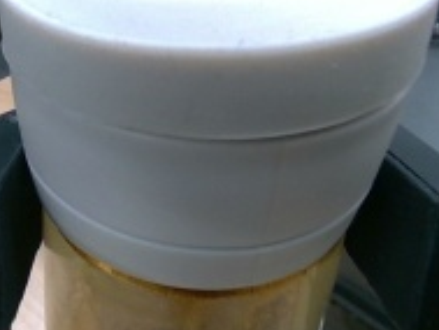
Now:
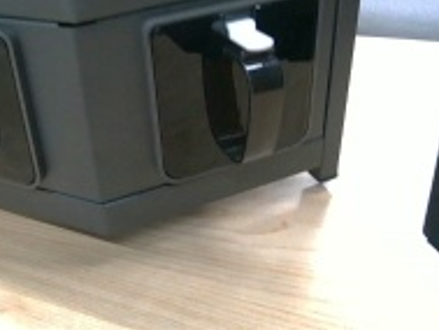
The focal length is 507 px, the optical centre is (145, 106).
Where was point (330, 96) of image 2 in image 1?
out of view
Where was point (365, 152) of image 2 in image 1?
out of view
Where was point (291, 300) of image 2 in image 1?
out of view
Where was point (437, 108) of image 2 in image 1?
out of view
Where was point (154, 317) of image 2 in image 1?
out of view
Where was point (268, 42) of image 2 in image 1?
out of view
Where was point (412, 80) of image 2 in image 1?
out of view
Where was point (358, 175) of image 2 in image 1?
out of view
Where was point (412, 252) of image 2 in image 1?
out of view
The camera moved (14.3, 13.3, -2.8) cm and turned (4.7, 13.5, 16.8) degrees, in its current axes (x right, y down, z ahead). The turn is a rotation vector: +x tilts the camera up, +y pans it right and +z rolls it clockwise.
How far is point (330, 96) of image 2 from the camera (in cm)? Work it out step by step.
Same point in image 1: out of view, so can't triangulate
Depth by eye ≈ 25.0 cm
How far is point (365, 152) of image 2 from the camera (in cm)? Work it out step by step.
Same point in image 1: out of view, so can't triangulate
Depth by eye ≈ 30.7 cm
